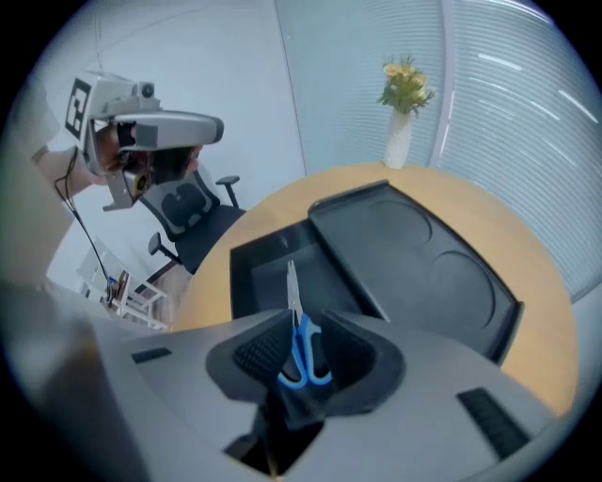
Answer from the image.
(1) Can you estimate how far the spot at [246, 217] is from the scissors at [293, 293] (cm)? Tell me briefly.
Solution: Roughly 21.0 centimetres in a straight line.
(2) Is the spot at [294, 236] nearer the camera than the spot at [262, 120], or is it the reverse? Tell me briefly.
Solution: The spot at [294, 236] is closest.
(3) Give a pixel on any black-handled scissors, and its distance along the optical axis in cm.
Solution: I can't see the black-handled scissors here.
